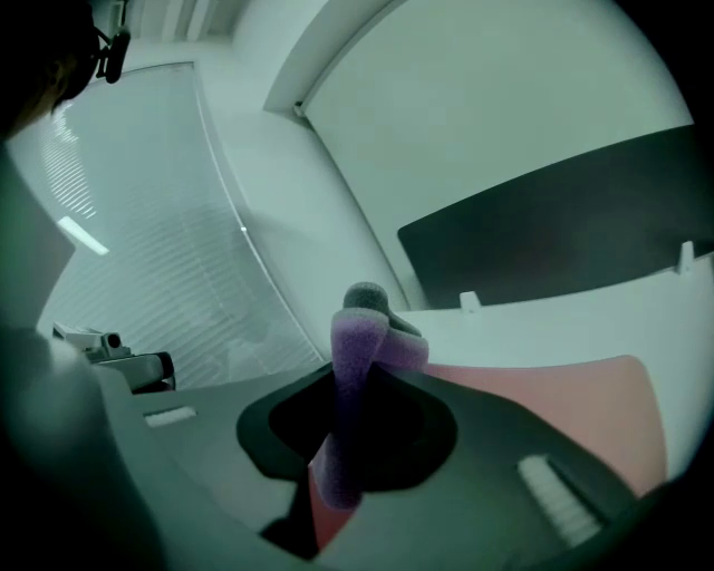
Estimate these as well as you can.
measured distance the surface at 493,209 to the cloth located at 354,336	34.2 centimeters.
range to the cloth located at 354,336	8.5 centimeters.
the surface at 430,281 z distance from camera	40.9 centimeters.
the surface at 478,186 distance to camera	37.8 centimeters.
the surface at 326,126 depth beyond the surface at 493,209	31.0 centimeters.
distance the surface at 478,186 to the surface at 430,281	31.1 centimeters.
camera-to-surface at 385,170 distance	52.4 centimeters.
